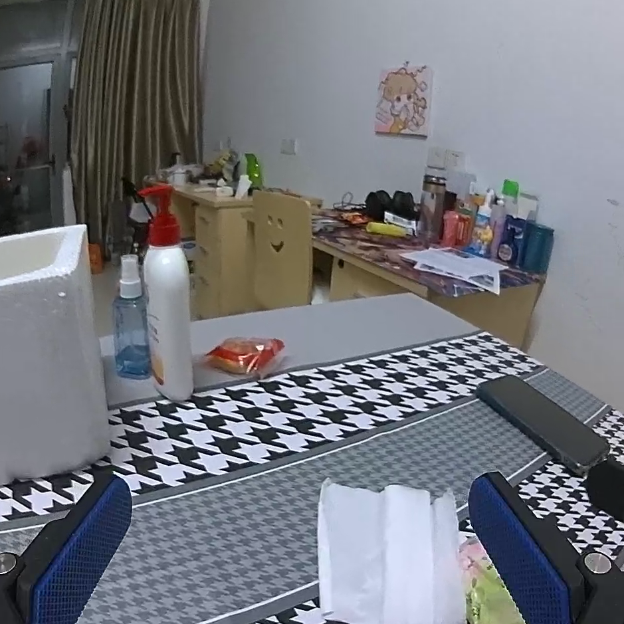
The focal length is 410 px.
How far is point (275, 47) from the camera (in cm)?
202.2
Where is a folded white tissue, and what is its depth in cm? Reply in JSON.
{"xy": [386, 562], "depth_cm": 22.8}
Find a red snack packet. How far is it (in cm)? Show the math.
Pixel: (246, 354)
Endpoints: (205, 356), (279, 356)
Size in pixels = 279 - 205 = 74 px
Physical size ~ 8.1 cm
Depth = focal length * physical size / size in pixels = 410 * 8.1 / 74 = 44.9 cm
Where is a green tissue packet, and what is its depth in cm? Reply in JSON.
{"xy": [496, 609], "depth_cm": 17.4}
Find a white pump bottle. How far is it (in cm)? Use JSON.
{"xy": [170, 306], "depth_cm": 33.7}
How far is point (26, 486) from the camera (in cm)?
25.9
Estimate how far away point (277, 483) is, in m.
0.300
